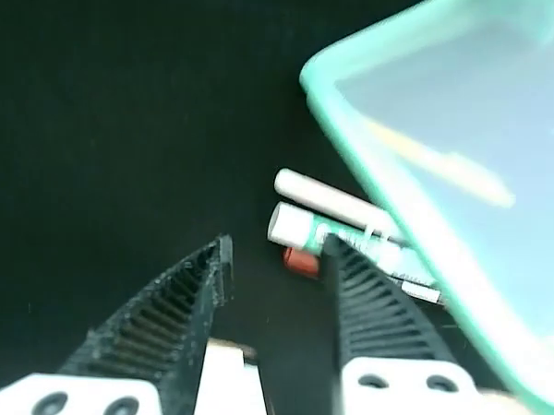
What's the range from the camera to the surface at <475, 9>? Reply in plain English. -> The depth is 26.0cm.
Measure how far the surface at <258, 144> and the white pen at <325, 198> are from each other. Reply in plain English. -> About 5.7cm, straight-line.
What's the z-distance of the white pen at <325, 198> from the camera? Reply in plain English. -> Roughly 26.6cm.
Tell me how far into the scene the surface at <264, 314> sits, measured from the camera. Reply in plain English. -> Somewhere near 26.6cm.
Please report the distance between the lens and the surface at <303, 278>. Reply in plain English. -> About 26.7cm.
The surface at <259, 256> is how far from the camera? Reply in plain English. -> Roughly 26.9cm.
